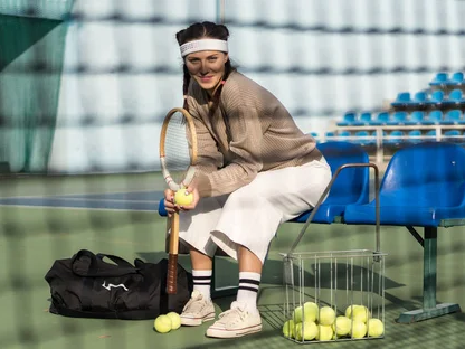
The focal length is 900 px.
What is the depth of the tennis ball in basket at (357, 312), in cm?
358.4
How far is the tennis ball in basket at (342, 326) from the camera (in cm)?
355.5
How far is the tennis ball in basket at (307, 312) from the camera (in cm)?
354.5
